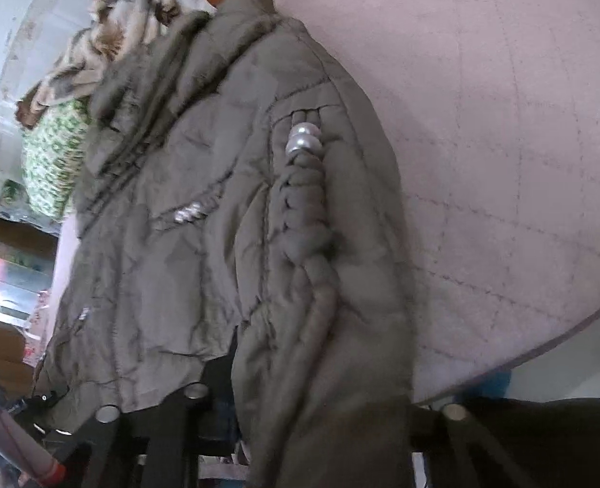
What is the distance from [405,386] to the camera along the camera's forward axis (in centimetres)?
7.3

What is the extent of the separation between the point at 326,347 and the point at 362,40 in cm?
24.6

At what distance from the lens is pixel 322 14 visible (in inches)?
10.50

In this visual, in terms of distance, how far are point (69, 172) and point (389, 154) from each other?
0.913 meters

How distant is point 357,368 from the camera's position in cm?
7.4

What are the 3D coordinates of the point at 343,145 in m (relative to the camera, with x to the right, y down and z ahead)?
(0.018, -0.040, 0.115)

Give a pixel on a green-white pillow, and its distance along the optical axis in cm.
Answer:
(51,157), 59.3 cm

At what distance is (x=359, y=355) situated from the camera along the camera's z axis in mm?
77

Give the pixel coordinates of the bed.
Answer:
(520, 142)

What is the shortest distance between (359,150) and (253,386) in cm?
9.5

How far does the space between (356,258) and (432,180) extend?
70mm

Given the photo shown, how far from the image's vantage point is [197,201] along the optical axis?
0.619 feet

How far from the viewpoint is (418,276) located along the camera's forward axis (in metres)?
0.123

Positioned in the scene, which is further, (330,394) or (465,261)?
(465,261)

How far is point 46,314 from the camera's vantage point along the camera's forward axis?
28.35 inches

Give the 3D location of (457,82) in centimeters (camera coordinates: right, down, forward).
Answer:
(9.5, -9.6, 13.7)

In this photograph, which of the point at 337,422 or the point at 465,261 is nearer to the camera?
the point at 337,422

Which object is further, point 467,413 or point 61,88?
point 61,88

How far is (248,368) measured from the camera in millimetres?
81
